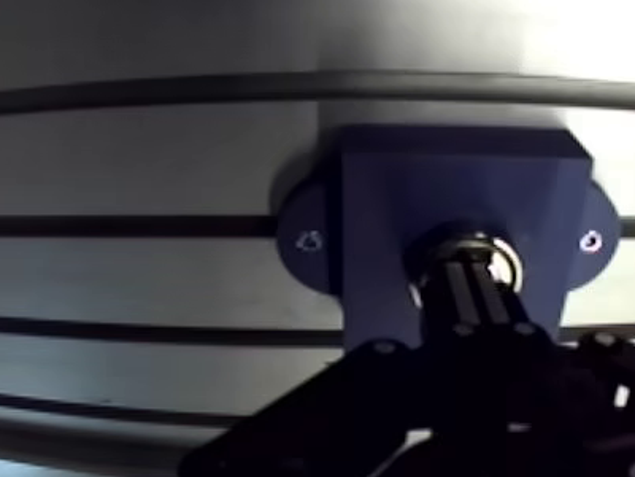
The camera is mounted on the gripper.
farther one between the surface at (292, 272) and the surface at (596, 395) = the surface at (292, 272)
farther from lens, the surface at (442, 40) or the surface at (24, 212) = the surface at (24, 212)
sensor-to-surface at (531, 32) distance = 171 millimetres
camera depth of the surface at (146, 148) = 199 millimetres
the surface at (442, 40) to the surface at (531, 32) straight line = 28 millimetres
